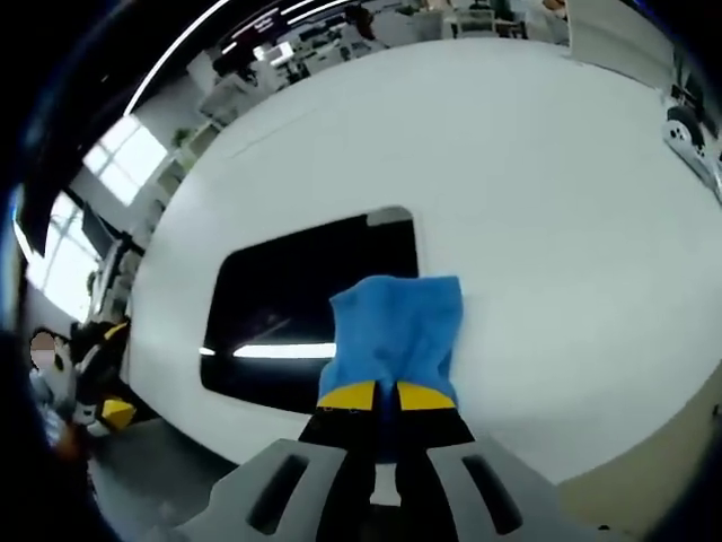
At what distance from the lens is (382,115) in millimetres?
294

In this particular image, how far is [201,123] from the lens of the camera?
2.949m

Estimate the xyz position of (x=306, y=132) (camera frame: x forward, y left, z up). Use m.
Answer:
(0.358, 0.118, 0.254)

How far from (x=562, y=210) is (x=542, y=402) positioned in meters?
0.145

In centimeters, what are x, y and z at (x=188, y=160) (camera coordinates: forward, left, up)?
(253.4, 284.1, 176.8)

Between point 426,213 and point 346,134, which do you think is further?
point 346,134

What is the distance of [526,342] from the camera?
0.386 ft

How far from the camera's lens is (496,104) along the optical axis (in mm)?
233

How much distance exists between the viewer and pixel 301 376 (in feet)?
0.504

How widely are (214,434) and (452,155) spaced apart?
1.210 ft

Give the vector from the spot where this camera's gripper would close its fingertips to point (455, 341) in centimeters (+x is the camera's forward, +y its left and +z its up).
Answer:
(0.7, -3.9, 1.5)

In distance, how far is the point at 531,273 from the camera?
13.4 cm

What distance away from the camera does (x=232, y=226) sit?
0.294 m

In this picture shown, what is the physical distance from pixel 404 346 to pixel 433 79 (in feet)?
1.535

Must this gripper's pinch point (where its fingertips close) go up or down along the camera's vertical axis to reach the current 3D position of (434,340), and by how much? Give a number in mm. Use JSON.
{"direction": "up", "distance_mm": 23}

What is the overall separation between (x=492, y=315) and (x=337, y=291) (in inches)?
4.29

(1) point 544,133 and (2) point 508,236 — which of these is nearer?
(2) point 508,236

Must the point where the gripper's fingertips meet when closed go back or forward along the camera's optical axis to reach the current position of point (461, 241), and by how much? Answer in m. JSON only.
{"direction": "forward", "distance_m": 0.036}

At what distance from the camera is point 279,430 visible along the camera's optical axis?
142 millimetres

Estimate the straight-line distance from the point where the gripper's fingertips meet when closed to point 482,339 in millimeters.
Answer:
57

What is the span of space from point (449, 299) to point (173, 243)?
0.578 metres

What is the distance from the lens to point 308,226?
22.8 cm

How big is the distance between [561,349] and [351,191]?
22.5cm

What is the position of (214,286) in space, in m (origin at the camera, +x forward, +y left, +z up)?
(0.248, 0.196, -0.014)

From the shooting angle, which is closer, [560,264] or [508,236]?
[560,264]

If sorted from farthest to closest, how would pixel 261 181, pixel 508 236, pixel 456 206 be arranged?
pixel 261 181, pixel 456 206, pixel 508 236

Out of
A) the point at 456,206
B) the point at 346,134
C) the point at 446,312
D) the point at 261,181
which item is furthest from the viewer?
the point at 261,181
